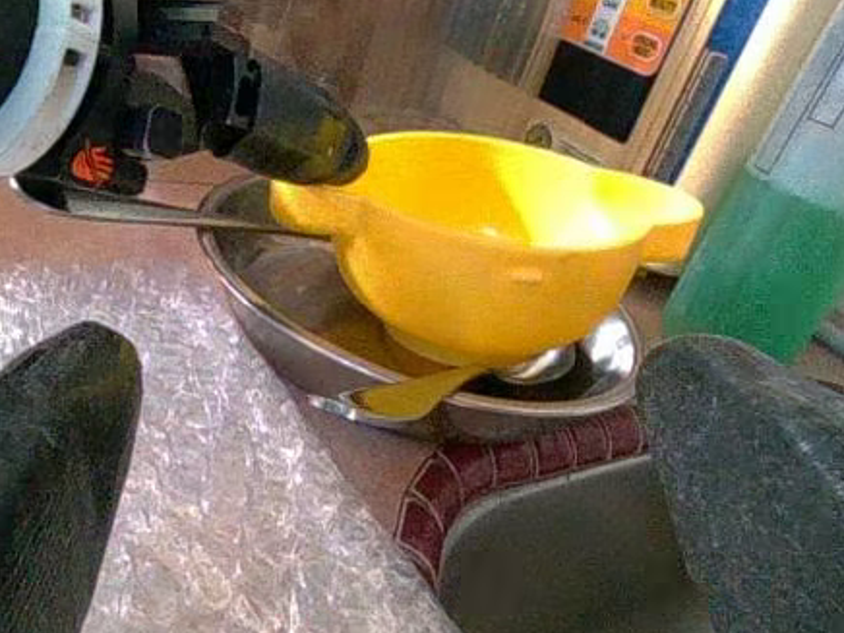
Question: I need to know whether the yellow bowl at pixel (494, 281) is narrow enough for fingers that open to 20 centimetres. Is it?
(A) Yes (B) No
Answer: A

Question: So if the spoon at pixel (407, 401) were to go to where the yellow bowl at pixel (494, 281) is, what's that move in the camera's left/right, up/down and forward/back?
(A) right 2.7 centimetres, then up 3.3 centimetres, then forward 1.4 centimetres (B) left 2.7 centimetres, then up 3.3 centimetres, then forward 1.4 centimetres (C) right 2.7 centimetres, then down 3.3 centimetres, then forward 1.4 centimetres (D) left 2.7 centimetres, then down 3.3 centimetres, then forward 1.4 centimetres
Answer: A

